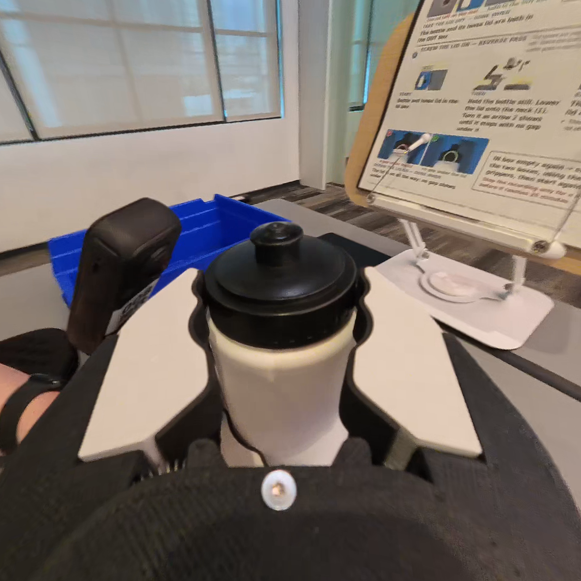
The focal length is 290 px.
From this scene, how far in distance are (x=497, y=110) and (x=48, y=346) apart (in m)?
0.566

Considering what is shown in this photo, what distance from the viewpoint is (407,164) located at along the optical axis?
0.372 meters

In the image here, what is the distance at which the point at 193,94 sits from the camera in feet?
8.613

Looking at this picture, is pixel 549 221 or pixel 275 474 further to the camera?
pixel 549 221

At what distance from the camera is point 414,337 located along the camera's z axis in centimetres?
9.0

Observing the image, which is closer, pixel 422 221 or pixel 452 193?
pixel 452 193

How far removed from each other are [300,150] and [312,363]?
379.5cm

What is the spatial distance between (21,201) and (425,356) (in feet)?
9.690

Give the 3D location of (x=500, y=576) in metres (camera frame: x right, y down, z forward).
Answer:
(0.029, 0.040, 0.043)

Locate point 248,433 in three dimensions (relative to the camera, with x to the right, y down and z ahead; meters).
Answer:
(-0.021, 0.072, 0.149)

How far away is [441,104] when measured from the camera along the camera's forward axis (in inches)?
13.37

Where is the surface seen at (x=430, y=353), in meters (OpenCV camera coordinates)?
(0.039, 0.018, 0.084)

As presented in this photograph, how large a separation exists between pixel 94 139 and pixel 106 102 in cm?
30.7

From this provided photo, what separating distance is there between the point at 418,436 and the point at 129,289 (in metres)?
0.140

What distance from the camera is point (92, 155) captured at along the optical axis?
2276 mm

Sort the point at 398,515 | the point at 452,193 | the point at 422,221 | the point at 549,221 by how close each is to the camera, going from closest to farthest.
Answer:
1. the point at 398,515
2. the point at 549,221
3. the point at 452,193
4. the point at 422,221

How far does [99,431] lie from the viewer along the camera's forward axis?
6.3 centimetres

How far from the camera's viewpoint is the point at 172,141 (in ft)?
8.530

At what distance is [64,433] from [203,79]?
3300 mm

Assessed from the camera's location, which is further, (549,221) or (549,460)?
(549,221)

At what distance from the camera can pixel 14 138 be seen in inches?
78.91

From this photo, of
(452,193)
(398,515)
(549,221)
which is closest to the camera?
(398,515)

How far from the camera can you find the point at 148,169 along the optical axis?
8.448 feet
